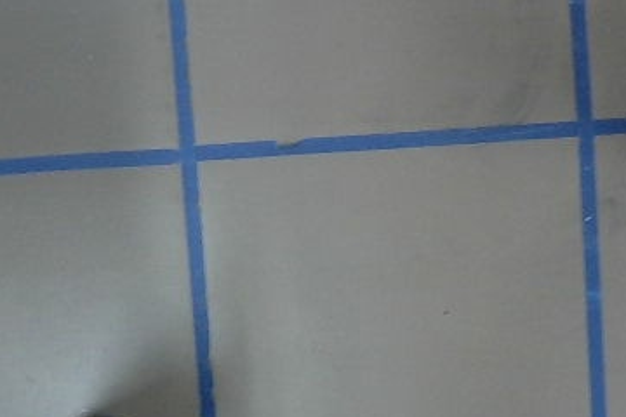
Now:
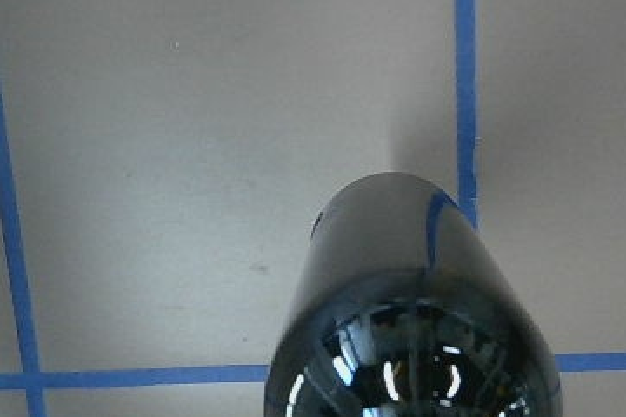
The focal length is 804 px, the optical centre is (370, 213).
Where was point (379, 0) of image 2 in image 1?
[128, 237]
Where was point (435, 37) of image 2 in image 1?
[172, 264]
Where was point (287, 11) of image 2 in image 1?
[56, 245]
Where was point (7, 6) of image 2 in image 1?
out of view
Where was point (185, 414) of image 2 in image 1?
out of view
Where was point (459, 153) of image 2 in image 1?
[196, 354]
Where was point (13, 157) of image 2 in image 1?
out of view
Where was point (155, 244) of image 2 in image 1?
out of view
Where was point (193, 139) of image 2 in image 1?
out of view
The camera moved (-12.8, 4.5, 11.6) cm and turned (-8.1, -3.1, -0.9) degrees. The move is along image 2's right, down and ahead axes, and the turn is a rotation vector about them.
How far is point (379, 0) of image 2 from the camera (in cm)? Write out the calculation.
In image 1: (128, 237)
Lens distortion: small
Corrected for the turn = (128, 237) rotated by (8.1, 3.1, 0.9) degrees = (174, 120)
Disparity in x = 174 - 379 = -205 px
Pixels from centre = 174 - 370 = -196 px
Depth = (focal length * move right - pixels from centre * move ahead) / disparity = (804 * (-12.8) - (-196) * 11.6) / (-205) = (-10291.2 - (-2273.6)) / (-205) = -8017.6 / (-205) = 39.1 cm
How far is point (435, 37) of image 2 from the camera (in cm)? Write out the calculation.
In image 1: (172, 264)
Lens distortion: small
Corrected for the turn = (172, 264) rotated by (8.1, 3.1, 0.9) degrees = (218, 147)
Disparity in x = 218 - 435 = -217 px
Pixels from centre = 218 - 370 = -152 px
Depth = (focal length * move right - pixels from centre * move ahead) / disparity = (804 * (-12.8) - (-152) * 11.6) / (-217) = (-10291.2 - (-1763.2)) / (-217) = -8528 / (-217) = 39.3 cm
